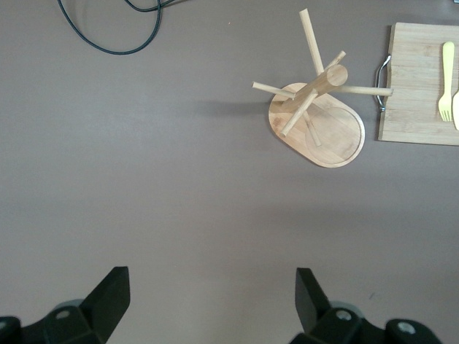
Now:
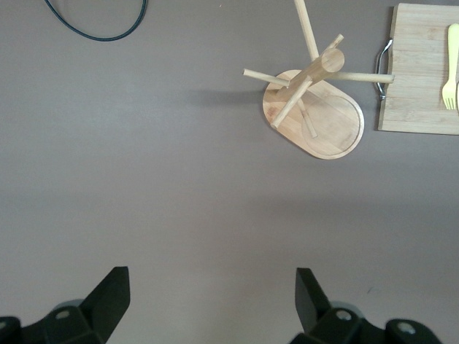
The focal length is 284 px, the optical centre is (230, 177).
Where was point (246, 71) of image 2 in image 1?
[255, 83]
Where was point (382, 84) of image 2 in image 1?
[381, 96]
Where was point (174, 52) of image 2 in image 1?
[185, 66]
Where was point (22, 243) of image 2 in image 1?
[34, 247]
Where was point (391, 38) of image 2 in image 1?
[389, 55]
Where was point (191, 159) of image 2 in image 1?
[199, 166]
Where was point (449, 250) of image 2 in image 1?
[448, 257]
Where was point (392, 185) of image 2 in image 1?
[392, 193]
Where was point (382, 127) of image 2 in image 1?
[381, 138]
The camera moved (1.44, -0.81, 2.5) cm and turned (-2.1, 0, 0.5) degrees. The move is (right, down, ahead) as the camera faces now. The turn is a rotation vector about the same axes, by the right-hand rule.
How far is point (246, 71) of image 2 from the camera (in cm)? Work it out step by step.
Match in image 1: (255, 83)
Lens distortion: small
Without the rotation = (255, 83) rotated by (2.1, 0, -0.5) degrees = (254, 71)
Shift in x = 254 - 246 = 8 px, too small to triangulate
Estimated depth ≈ 41.5 cm
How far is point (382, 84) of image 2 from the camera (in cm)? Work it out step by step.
Match in image 1: (381, 96)
Lens distortion: small
Without the rotation = (381, 96) rotated by (2.1, 0, -0.5) degrees = (382, 83)
Shift in y = 83 - 84 = -1 px, too small to triangulate
Estimated depth ≈ 56.8 cm
